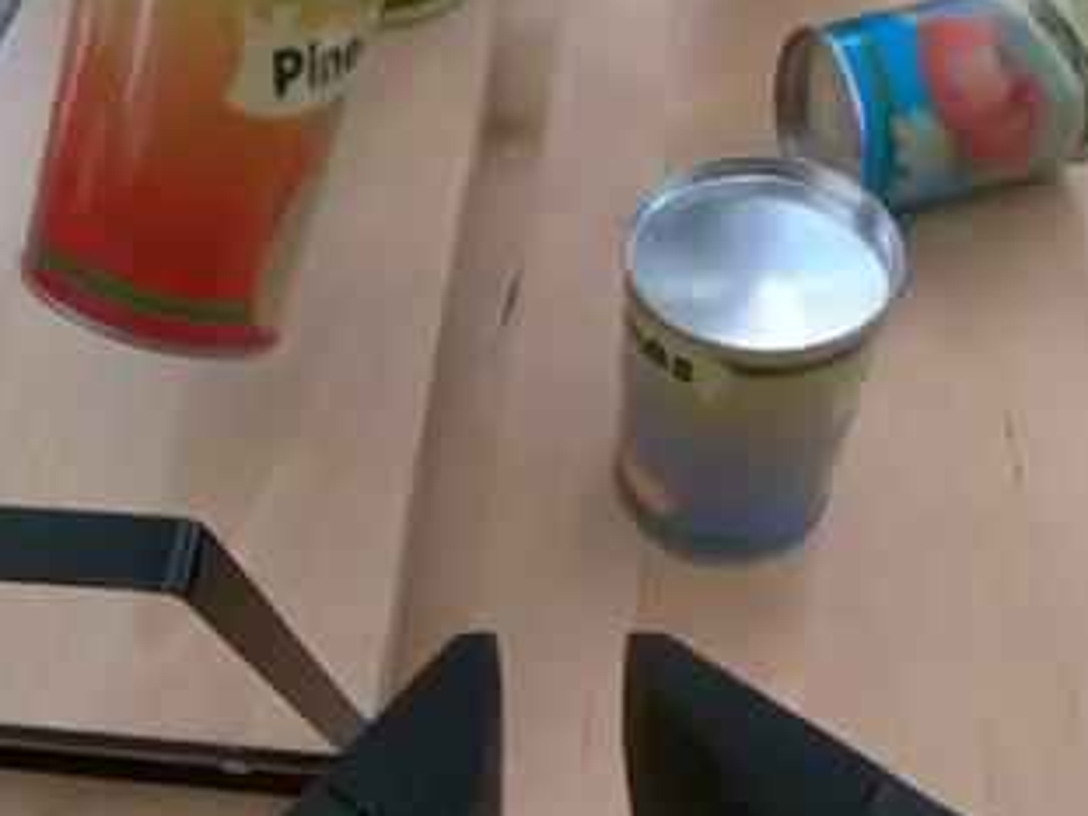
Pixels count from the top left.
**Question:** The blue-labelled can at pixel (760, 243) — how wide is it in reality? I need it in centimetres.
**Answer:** 6.0 cm

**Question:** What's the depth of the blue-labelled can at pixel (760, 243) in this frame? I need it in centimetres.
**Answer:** 28.2 cm from the camera.

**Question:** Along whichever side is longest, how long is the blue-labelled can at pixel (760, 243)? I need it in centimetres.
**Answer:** Roughly 11.2 cm at its longest.

